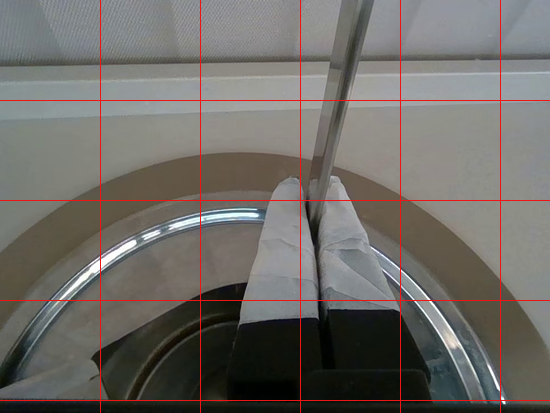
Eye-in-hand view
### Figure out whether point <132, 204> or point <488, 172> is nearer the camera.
Point <132, 204>.

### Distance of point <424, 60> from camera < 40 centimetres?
Yes.

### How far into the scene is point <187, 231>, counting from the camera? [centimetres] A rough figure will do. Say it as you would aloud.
Nineteen centimetres.

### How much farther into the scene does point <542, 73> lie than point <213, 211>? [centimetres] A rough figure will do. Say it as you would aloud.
Seven centimetres.

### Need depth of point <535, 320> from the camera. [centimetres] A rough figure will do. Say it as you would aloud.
Eighteen centimetres.

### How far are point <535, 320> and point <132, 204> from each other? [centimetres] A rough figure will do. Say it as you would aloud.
Twenty-one centimetres.

